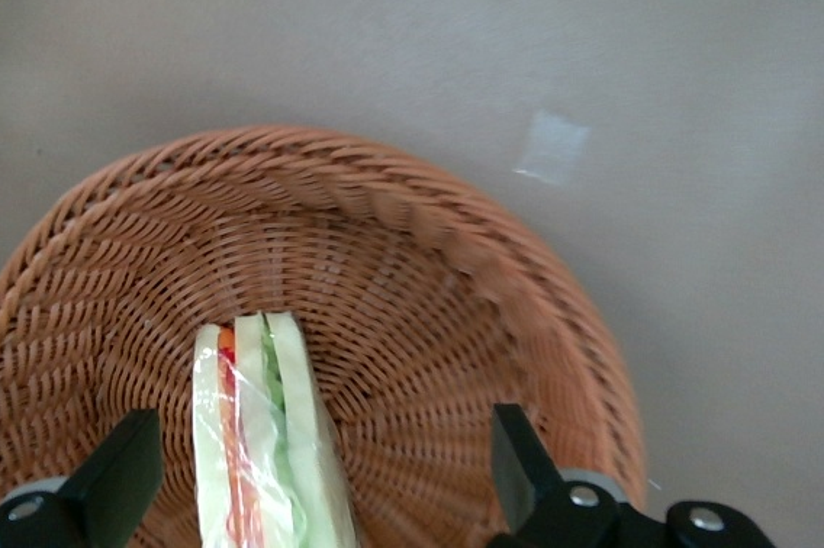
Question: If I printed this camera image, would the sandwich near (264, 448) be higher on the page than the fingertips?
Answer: No.

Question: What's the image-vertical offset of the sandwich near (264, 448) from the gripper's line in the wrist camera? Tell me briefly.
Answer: 5.0 cm down relative to the gripper axis.

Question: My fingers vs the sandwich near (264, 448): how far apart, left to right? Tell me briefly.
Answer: Close to 2.6 cm left.

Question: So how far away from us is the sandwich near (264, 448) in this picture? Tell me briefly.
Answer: It's about 21.9 cm away.

